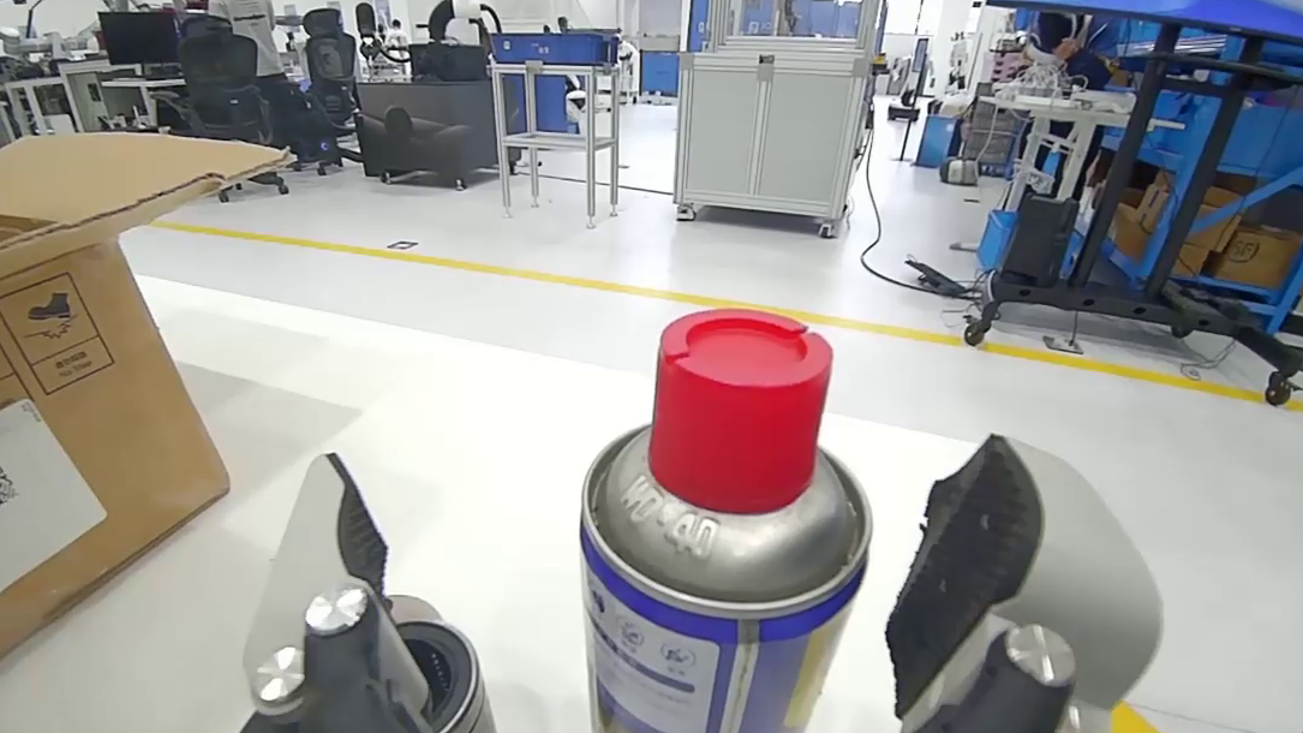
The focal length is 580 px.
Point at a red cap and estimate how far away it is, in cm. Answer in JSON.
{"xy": [741, 388], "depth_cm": 9.8}
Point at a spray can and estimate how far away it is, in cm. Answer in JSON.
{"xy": [725, 538], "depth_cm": 11.0}
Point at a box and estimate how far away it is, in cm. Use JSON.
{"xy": [58, 441], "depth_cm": 27.0}
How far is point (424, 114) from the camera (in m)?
4.027
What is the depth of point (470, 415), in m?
0.430
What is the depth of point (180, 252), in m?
2.832
